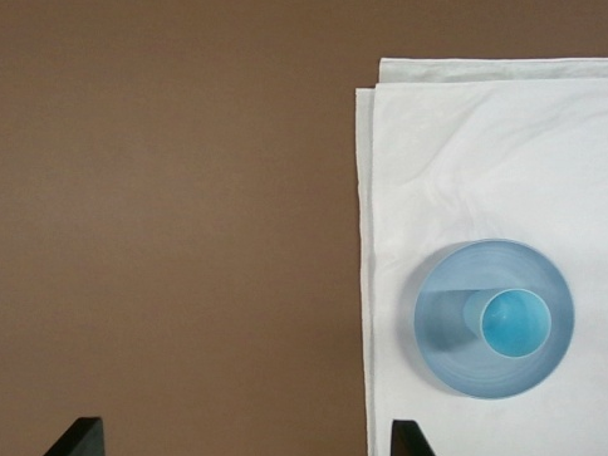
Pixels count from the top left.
Q: If the hand sits mid-frame, which side of it, left or right, has less room to spare because of the blue cup?
A: right
Q: If the two vertical halves of the frame changed places, would the blue plate at column 459, row 358 be found to the left of the centre line?
A: yes
Q: To move the blue cup farther from the middle of the picture, which way would it have to go, right or left?
A: right
Q: On a crowded shelf, which would be harder to squeeze into a gap, the blue plate at column 459, row 358 or the blue cup?
A: the blue plate
Q: If the blue plate at column 459, row 358 were laid flat and centered on top of the blue cup, would it overhang the edges?
A: yes
